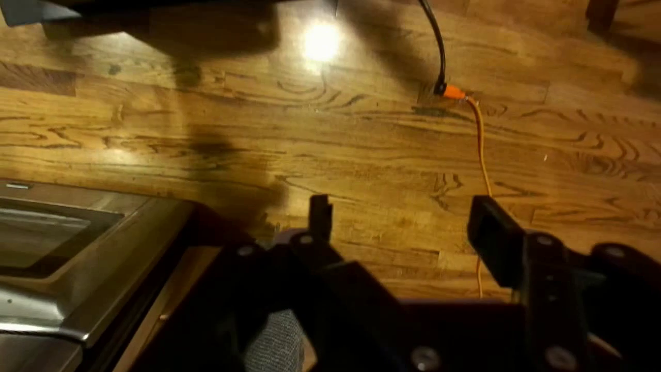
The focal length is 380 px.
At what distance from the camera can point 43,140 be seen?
0.941 meters

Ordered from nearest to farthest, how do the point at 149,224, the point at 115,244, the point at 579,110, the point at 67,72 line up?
the point at 115,244, the point at 149,224, the point at 67,72, the point at 579,110

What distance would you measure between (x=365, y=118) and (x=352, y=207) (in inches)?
10.02

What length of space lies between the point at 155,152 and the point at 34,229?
1.123 ft

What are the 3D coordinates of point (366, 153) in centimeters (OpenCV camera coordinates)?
(9.2, -9.4, 106.0)

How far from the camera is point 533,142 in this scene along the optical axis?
1121mm

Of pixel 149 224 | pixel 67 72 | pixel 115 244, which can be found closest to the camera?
pixel 115 244

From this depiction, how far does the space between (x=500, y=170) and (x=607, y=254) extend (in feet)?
3.594

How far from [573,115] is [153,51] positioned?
1169 mm

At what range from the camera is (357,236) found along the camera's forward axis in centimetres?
110.7

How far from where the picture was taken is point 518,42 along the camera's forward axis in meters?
1.047

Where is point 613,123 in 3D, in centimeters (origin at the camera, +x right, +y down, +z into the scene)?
(84.2, -19.2, 113.9)

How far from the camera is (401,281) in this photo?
1148 millimetres

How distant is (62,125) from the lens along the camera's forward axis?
939 millimetres

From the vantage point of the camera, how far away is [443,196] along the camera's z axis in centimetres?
111.7

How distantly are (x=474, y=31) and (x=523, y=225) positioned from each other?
1.955 feet

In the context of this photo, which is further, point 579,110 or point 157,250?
point 579,110

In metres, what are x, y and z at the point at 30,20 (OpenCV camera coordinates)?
(-0.655, -0.360, 0.820)

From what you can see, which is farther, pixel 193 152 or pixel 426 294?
pixel 426 294

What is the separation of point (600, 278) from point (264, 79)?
954mm

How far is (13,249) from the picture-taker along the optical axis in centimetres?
61.7

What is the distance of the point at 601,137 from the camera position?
1144 millimetres
